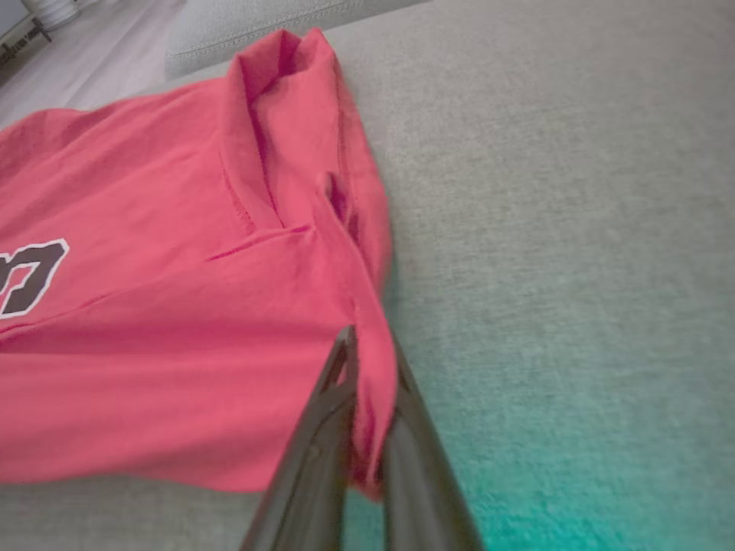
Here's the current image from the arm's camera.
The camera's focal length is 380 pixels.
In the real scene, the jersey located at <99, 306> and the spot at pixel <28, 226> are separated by 0.108 meters, point to point.
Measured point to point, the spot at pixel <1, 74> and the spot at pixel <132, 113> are 3.046 meters apart.
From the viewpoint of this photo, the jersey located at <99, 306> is 0.130 meters away.
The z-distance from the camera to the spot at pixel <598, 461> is 0.086 meters.
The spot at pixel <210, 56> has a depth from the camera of 0.476 meters.
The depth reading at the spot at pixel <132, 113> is 0.220 meters.
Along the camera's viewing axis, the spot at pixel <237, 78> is 0.189 meters out.
